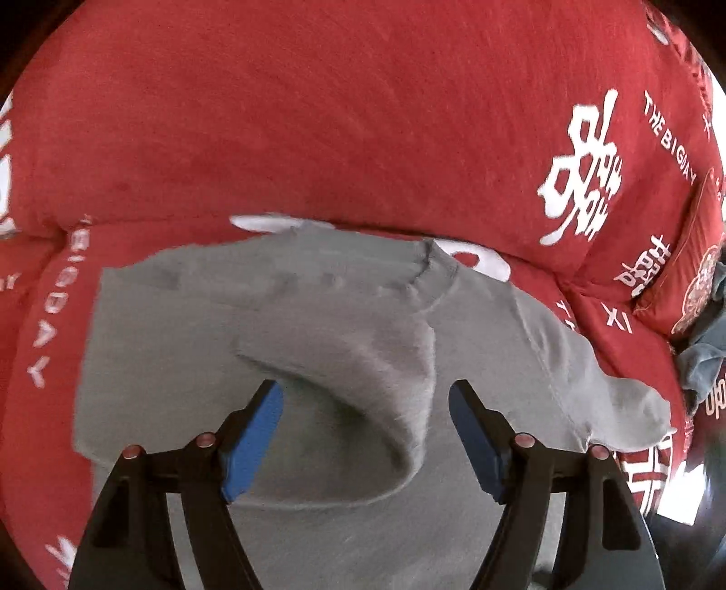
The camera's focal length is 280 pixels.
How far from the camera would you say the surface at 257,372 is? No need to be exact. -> The camera is 17cm from the surface at 257,372.
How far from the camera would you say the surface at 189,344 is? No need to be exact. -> The camera is 16cm from the surface at 189,344.
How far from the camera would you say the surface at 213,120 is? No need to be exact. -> The camera is 17cm from the surface at 213,120.
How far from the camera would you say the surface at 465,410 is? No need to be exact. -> The camera is 10cm from the surface at 465,410.
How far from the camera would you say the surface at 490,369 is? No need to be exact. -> The camera is 21cm from the surface at 490,369.
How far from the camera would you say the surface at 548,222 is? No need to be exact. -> The camera is 30cm from the surface at 548,222.
